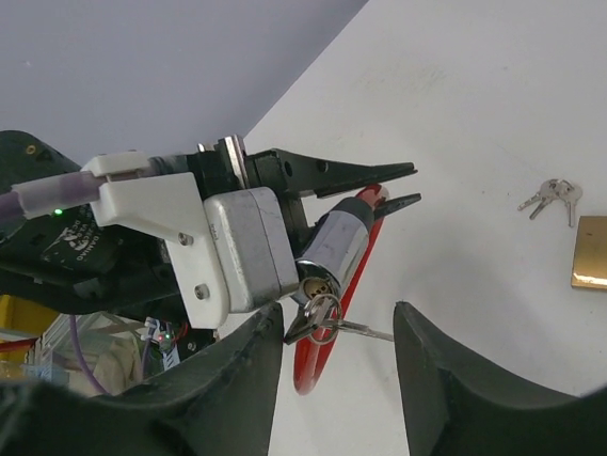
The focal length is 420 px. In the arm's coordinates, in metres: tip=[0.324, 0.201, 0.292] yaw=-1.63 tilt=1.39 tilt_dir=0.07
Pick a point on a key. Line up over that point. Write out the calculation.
Key: pixel (570, 192)
Spot straight below the gripper: (521, 402)
Offset right in the image ≈ 0.079 m
Offset up in the image ≈ 0.184 m
Image right, in the arm's axes = (cos(yaw), sin(yaw)) = (cos(-1.63), sin(-1.63)) = (-0.059, -0.998)
Image up, in the arm's axes = (-sin(yaw), cos(yaw)) = (0.998, -0.059)
Move = offset right × image right + offset up × image up = 0.079 × (-0.059, -0.998) + 0.184 × (0.998, -0.059) = (0.179, -0.090) m
New position = tip + move = (0.324, 0.201) + (0.179, -0.090) = (0.503, 0.111) m
Distance to move = √(0.179² + (-0.090)²) = 0.200 m
Lined up already (within 0.02 m)? 0.200 ≥ 0.02, so no
